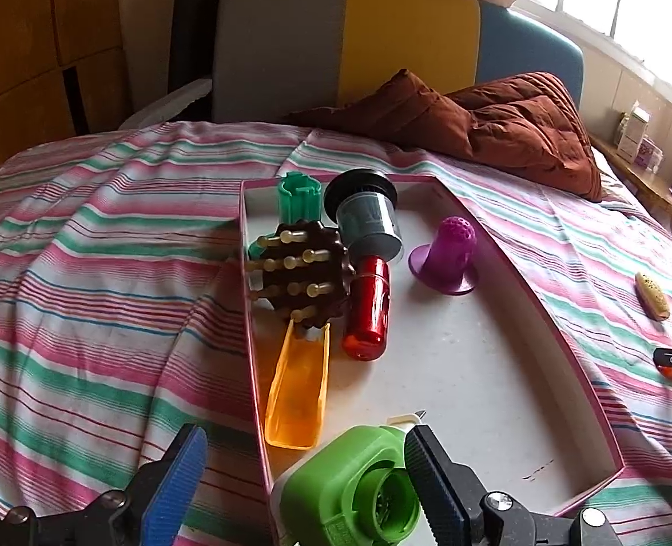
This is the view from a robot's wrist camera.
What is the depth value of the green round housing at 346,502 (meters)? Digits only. 0.094
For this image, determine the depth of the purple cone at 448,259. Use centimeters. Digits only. 25.2
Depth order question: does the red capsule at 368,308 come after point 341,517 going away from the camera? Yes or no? yes
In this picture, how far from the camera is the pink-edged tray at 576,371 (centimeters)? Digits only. 17.7
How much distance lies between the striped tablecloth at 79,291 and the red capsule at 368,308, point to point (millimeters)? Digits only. 229
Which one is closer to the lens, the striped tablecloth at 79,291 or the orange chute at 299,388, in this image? orange chute
